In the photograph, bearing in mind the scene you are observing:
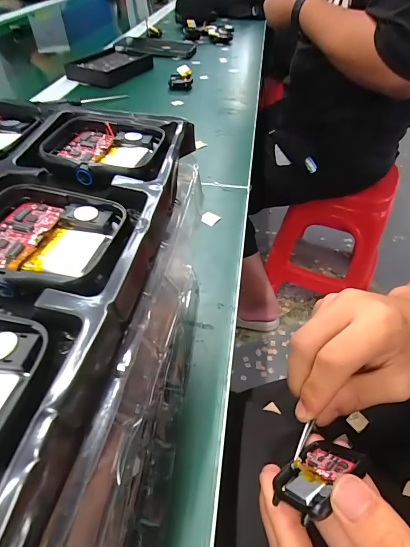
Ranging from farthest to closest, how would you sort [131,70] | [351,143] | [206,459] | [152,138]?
[351,143] > [131,70] > [206,459] > [152,138]

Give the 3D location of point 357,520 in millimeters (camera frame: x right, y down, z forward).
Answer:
(67, 108, 143)

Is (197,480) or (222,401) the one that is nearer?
(197,480)

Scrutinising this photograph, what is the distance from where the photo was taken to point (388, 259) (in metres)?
1.377

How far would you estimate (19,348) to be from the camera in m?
0.073

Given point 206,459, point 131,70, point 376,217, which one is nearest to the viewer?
point 206,459

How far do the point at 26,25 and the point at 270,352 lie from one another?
145.0 centimetres

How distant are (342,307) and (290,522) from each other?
0.409 feet

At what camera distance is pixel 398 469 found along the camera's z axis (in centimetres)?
28.3

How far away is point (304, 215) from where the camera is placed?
96.1cm

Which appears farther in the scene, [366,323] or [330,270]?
[330,270]

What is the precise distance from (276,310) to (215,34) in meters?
0.762

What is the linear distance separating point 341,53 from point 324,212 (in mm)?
417

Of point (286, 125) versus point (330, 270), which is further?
point (330, 270)

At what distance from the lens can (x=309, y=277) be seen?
1061 mm

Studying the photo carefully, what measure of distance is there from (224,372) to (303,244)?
4.169 ft

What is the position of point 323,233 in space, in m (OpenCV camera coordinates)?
(0.502, -0.168, 1.381)

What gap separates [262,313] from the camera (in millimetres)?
1045

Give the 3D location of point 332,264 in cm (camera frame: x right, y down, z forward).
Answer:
(50.8, -3.5, 130.1)

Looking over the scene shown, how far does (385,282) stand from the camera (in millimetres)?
1359

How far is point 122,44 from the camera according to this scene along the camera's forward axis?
668 millimetres

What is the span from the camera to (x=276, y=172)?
2.702ft

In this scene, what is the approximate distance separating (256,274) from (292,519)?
0.863 m
